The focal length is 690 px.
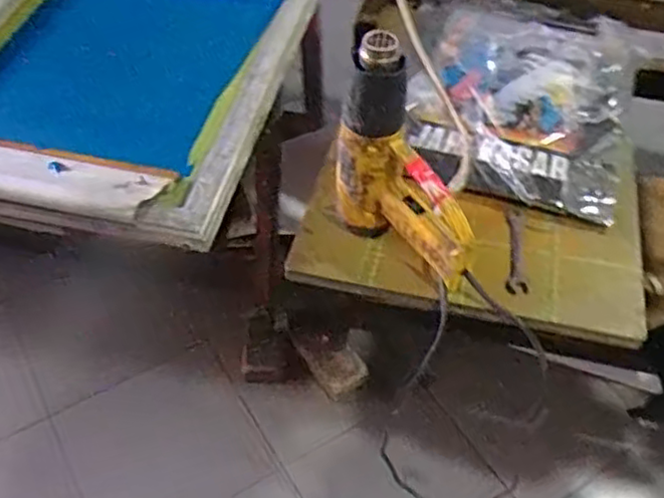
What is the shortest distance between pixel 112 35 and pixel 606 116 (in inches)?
31.59

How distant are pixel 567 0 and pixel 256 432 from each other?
117.2 cm

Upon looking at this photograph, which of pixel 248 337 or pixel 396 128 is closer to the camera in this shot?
pixel 396 128

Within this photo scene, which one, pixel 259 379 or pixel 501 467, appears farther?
pixel 259 379

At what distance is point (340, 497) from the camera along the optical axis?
5.116 feet

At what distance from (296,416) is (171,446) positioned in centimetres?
31.8

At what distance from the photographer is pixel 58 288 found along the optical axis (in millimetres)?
1706

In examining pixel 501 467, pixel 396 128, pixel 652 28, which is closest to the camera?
pixel 396 128

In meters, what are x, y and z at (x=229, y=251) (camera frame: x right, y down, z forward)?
(-0.240, 0.006, 1.647)

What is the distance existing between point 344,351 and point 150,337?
0.470 metres

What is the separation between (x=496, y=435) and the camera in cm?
151.9

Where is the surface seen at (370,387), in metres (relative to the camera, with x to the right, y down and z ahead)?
(0.091, 0.326, 1.639)

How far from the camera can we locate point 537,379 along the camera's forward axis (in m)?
1.517

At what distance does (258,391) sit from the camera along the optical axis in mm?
1699

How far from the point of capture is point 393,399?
1602mm

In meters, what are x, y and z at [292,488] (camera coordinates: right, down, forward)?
(-0.088, 0.543, 1.579)

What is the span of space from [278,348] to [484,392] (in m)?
0.499

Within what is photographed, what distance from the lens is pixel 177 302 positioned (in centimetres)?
169.2

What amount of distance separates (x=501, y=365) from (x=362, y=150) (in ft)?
3.134

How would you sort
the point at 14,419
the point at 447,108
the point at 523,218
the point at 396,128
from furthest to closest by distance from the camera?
1. the point at 14,419
2. the point at 447,108
3. the point at 523,218
4. the point at 396,128

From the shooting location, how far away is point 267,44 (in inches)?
39.72

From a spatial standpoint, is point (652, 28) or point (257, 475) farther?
point (257, 475)

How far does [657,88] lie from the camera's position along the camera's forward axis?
1176 mm
